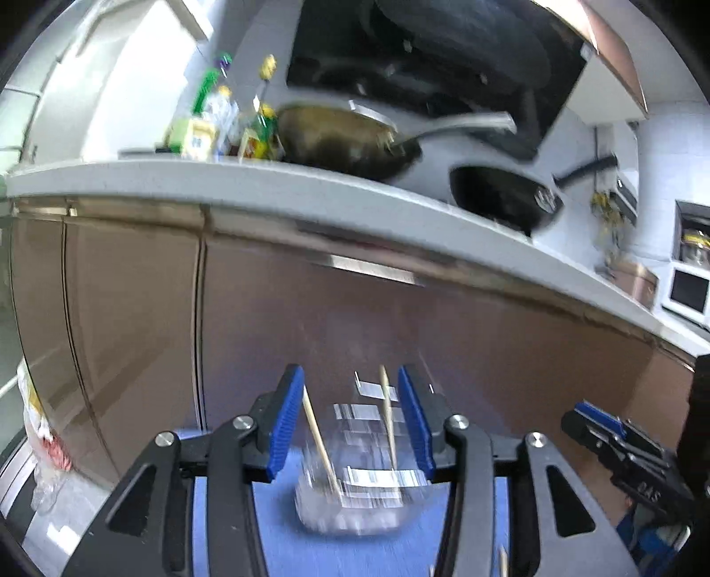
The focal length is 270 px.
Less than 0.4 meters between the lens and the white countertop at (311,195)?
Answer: yes
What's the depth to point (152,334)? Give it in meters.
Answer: around 0.268 meters
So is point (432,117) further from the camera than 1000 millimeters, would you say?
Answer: no
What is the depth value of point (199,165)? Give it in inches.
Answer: around 8.5 inches
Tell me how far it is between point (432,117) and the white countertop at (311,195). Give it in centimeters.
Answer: around 71.8 centimeters
